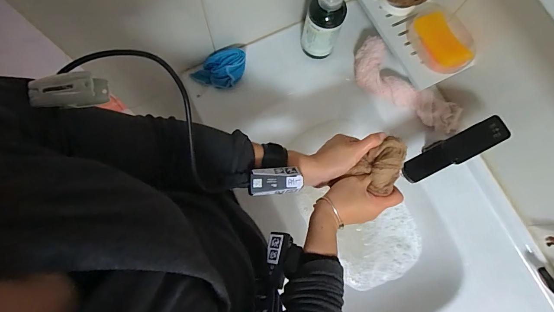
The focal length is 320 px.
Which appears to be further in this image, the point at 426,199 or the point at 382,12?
the point at 426,199

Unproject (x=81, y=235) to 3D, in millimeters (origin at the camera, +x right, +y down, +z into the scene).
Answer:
(-127, 51, 209)

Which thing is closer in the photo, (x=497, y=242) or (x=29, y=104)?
(x=29, y=104)

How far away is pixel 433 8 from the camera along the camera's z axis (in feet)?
1.88

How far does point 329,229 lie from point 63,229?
30.9 centimetres

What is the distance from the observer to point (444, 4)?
0.58m

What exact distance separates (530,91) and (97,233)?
0.69 m

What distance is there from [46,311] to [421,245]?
0.70 metres

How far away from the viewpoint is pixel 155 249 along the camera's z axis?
0.772 feet

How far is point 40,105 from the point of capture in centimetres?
25.7

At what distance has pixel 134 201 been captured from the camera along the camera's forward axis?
25.8cm

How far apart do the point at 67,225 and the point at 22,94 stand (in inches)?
4.94

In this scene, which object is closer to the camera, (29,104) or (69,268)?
(69,268)

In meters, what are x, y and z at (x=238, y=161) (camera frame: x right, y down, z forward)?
(-0.050, 0.007, 0.424)

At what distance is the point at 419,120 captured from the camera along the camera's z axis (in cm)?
67.7

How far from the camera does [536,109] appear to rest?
1.874 feet

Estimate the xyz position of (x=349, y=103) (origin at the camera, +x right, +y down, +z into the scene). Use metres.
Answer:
(0.163, -0.118, 0.726)

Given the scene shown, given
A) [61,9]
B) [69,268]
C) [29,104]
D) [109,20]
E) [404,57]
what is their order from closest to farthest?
[69,268] → [29,104] → [61,9] → [109,20] → [404,57]

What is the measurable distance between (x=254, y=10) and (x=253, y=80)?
14.0 cm

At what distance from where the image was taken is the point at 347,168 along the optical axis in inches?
18.64

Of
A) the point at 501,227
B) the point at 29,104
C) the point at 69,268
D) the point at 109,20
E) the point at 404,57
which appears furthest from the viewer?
the point at 501,227

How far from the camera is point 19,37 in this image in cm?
42.0

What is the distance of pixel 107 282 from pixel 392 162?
370mm
